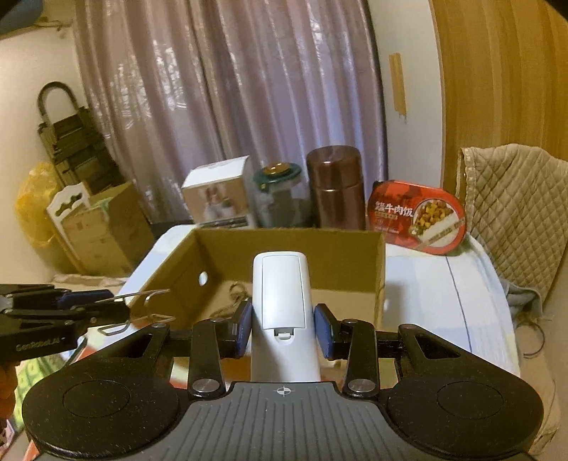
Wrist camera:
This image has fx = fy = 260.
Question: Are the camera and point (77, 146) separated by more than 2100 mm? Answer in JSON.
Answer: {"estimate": false}

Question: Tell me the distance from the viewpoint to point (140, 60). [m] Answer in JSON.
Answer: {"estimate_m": 1.13}

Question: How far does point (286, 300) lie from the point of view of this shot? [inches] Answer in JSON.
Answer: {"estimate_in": 5}

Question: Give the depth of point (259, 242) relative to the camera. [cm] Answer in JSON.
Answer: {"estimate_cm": 44}

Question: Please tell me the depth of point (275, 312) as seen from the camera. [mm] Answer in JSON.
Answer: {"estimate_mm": 133}

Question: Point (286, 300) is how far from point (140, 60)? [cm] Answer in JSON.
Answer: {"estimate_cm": 173}

